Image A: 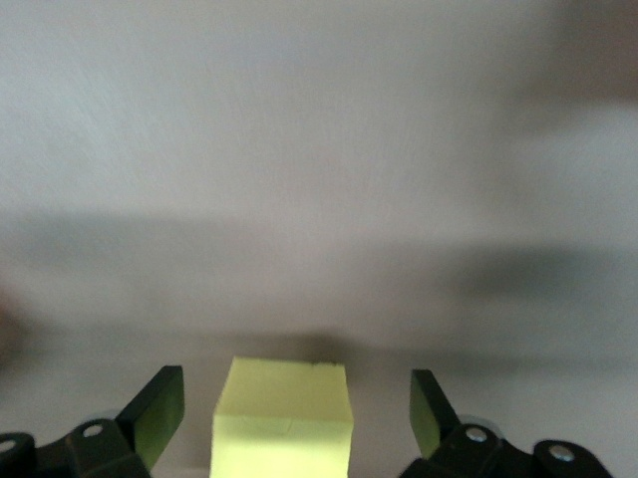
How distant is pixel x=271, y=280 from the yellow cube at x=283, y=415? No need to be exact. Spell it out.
Three inches.
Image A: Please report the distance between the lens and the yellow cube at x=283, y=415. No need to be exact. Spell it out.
Seven inches.
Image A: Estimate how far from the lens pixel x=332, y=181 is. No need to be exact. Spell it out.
Eight inches.
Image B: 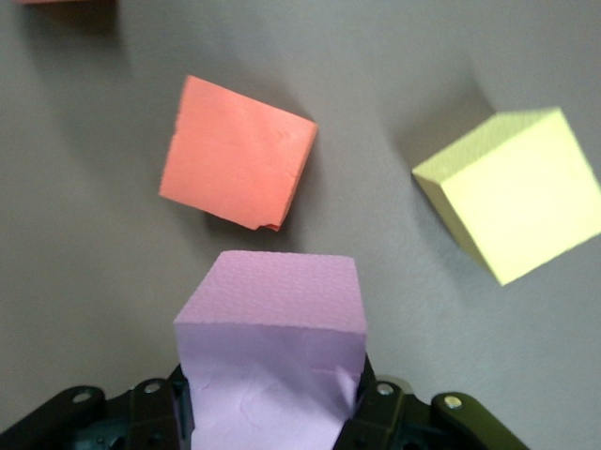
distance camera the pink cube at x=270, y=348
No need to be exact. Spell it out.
Four inches.
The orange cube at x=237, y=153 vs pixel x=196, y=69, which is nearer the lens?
The orange cube at x=237, y=153.
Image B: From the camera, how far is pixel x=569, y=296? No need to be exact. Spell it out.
Ten inches.
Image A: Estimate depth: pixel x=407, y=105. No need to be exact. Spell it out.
Eight inches.
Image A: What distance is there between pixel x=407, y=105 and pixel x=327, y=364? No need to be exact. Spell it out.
Six inches.
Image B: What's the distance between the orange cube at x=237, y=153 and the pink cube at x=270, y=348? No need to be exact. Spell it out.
Four inches.
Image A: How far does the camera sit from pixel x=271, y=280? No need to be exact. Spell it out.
Nine inches.
